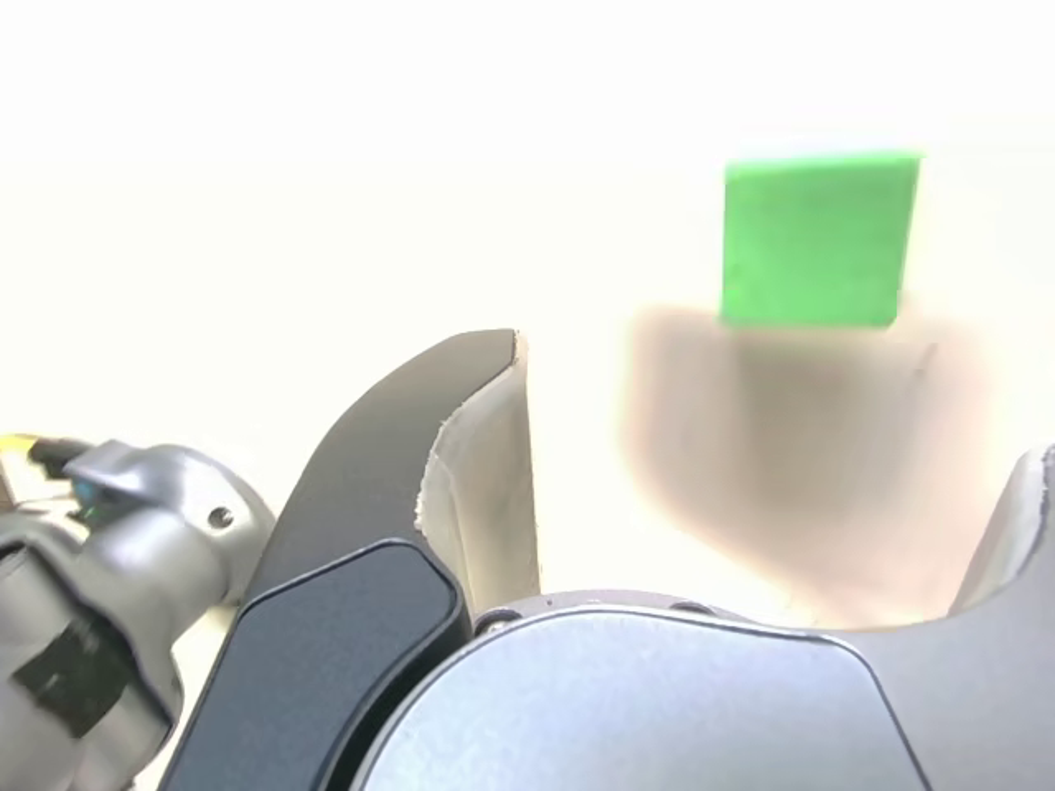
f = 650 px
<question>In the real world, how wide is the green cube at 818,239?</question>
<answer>3.9 cm.</answer>
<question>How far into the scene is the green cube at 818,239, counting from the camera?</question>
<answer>14.7 cm.</answer>
